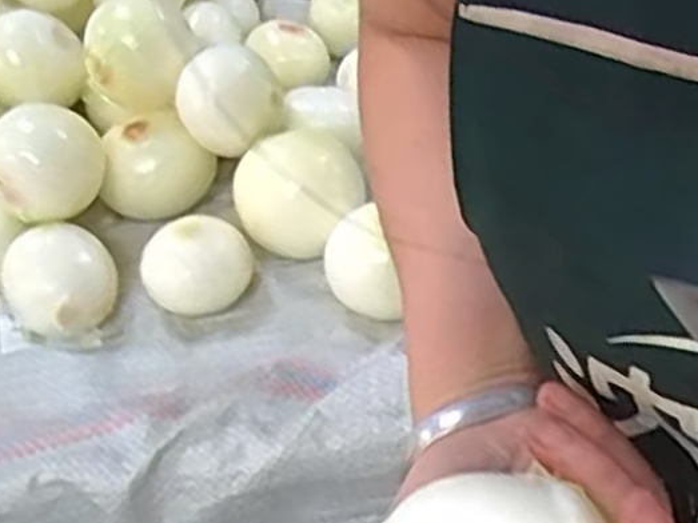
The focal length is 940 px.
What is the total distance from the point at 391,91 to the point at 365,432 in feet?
0.58

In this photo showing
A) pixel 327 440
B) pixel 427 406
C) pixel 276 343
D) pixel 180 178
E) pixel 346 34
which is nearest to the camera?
pixel 427 406

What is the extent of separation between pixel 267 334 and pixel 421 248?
0.707ft

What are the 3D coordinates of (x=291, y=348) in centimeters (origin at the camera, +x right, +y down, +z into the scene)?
(-3.4, 5.3, 57.0)

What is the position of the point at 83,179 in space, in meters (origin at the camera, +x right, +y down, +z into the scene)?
(-0.173, -0.054, 0.618)

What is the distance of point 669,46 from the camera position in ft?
0.73

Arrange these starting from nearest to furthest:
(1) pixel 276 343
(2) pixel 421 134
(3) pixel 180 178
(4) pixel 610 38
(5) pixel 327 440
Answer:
(4) pixel 610 38 → (2) pixel 421 134 → (5) pixel 327 440 → (1) pixel 276 343 → (3) pixel 180 178

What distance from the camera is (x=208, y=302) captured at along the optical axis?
1.958 feet

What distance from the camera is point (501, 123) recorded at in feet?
0.89

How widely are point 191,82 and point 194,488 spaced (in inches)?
10.67

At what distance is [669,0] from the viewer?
21.7 centimetres

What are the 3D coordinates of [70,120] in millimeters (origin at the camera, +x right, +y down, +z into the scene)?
(-186, -94, 631)

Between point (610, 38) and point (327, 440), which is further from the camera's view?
point (327, 440)

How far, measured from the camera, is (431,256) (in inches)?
15.30

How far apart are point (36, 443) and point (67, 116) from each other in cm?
22.4

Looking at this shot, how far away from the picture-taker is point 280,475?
0.49m

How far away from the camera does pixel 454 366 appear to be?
0.37m

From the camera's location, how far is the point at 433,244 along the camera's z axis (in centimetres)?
39.0

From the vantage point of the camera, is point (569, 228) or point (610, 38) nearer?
point (610, 38)

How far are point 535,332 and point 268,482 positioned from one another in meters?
0.24

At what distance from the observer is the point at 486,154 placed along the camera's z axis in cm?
28.4

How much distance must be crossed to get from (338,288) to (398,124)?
0.17 m

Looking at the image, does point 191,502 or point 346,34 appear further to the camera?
point 346,34
